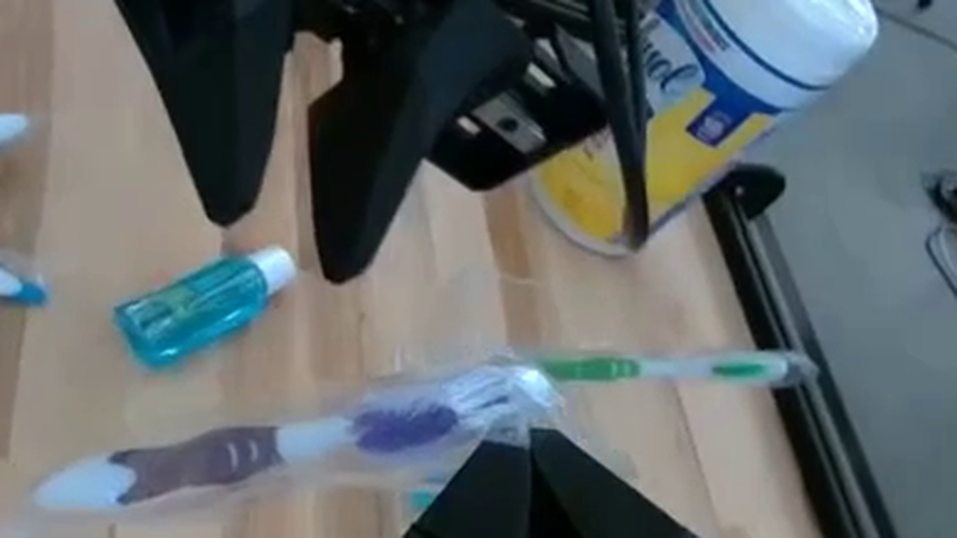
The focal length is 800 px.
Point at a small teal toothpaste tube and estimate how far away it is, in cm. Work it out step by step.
Location: (178, 319)
Edge pixels: (127, 342), (294, 267)
Span in pixels = √((294 − 127)² + (342 − 267)²) = 183 px
True span ≈ 9.2 cm
Depth = focal length × true span ÷ span in pixels = 800 × 9.2 ÷ 183 = 40.2 cm
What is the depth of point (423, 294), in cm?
47.6
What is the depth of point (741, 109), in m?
0.46
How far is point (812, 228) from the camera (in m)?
2.58
